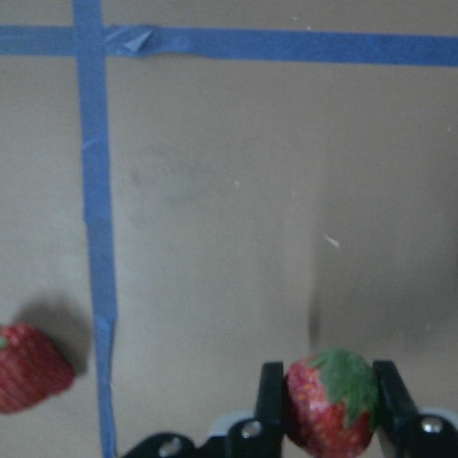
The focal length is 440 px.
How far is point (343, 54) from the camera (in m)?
0.153
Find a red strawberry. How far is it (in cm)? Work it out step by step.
Pixel: (29, 371)
Edges: (31, 326), (31, 405)
Size in pixels = 405 - 326 = 79 px
Real size: about 2.8 cm
Depth = focal length * real size / size in pixels = 440 * 2.8 / 79 = 15.6 cm
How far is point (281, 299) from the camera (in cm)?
17.3
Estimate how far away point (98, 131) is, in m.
0.160
